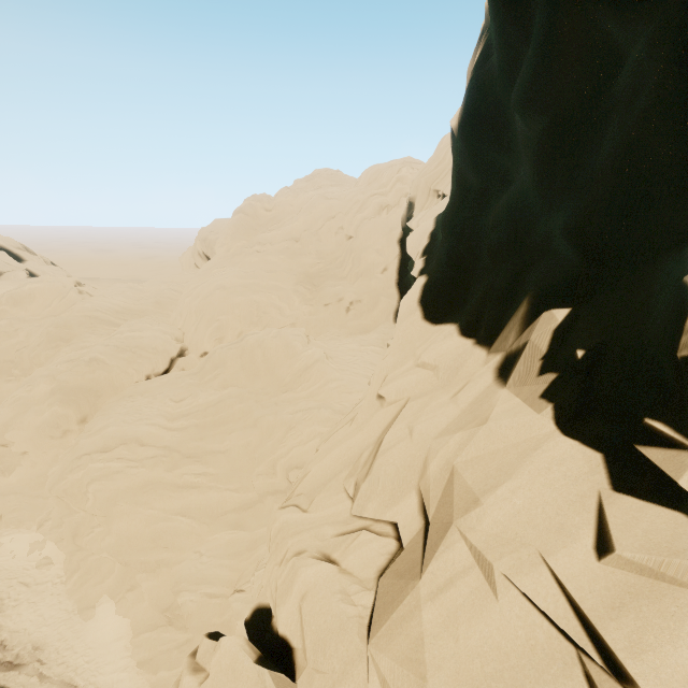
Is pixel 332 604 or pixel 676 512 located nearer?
pixel 676 512

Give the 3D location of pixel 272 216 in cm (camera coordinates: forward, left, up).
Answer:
(3731, 775, 1382)

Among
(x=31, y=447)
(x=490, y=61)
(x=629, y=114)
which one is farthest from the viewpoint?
(x=31, y=447)

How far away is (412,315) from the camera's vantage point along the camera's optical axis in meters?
9.48

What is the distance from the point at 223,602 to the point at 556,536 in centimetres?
1966

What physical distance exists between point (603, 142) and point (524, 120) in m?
1.44

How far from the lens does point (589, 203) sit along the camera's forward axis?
4.19 metres

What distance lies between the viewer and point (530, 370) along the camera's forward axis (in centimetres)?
505

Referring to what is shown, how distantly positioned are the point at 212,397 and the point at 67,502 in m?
10.7

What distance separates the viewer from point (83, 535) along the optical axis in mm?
21438

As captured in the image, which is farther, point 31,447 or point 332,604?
point 31,447

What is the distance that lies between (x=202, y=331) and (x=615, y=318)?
30.6 metres

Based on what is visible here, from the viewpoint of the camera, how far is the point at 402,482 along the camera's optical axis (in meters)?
5.92

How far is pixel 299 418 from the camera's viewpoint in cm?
2036

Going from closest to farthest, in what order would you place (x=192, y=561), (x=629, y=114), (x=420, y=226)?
(x=629, y=114)
(x=420, y=226)
(x=192, y=561)

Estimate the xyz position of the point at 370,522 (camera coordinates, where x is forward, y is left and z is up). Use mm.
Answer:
(6809, -521, -3543)

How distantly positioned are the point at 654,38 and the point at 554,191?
207cm

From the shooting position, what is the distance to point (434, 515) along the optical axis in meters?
4.90

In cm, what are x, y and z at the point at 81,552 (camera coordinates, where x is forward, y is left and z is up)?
(2217, 1694, -1341)

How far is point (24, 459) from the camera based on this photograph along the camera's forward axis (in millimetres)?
26578

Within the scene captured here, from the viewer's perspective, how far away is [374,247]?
3173 cm

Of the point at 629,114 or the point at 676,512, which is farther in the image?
the point at 629,114

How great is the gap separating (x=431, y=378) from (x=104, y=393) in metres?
27.1
